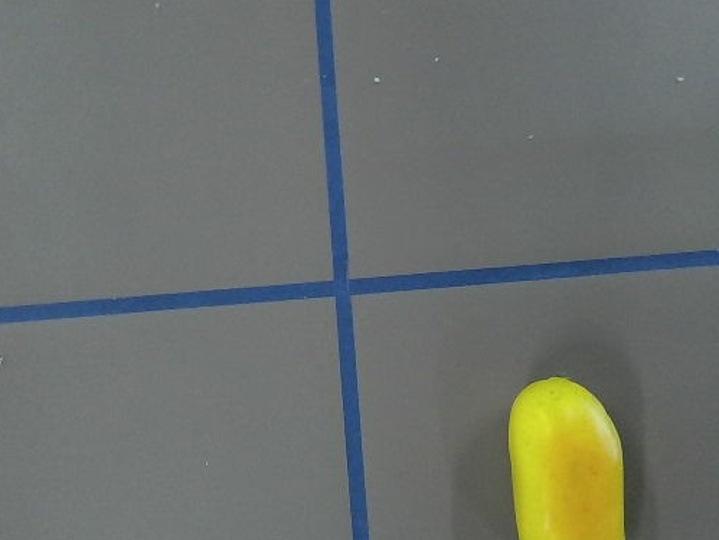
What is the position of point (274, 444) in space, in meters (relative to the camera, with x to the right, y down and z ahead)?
(-0.051, 0.106, 0.403)

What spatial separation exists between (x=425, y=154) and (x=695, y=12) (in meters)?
0.20

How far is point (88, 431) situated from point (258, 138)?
0.21 m

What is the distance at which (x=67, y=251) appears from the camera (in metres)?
0.41

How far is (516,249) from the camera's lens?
16.32 inches

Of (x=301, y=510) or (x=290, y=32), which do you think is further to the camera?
(x=290, y=32)

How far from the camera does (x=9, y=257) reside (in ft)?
1.36

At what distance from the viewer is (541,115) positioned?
423 mm

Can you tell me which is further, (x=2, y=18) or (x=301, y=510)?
(x=2, y=18)

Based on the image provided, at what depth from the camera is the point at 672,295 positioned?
0.41 metres

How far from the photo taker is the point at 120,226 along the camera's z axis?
417 mm

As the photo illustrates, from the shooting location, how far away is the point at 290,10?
430 mm

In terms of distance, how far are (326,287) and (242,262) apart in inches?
2.11

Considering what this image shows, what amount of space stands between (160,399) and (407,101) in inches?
9.41

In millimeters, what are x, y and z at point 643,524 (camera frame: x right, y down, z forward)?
(172, 155, 397)

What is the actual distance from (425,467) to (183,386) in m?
0.15

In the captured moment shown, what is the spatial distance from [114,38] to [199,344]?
0.20m

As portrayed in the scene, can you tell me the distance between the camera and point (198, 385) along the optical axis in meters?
0.41

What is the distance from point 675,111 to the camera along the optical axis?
42.3 cm

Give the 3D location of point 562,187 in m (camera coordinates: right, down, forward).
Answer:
(0.127, -0.051, 0.418)
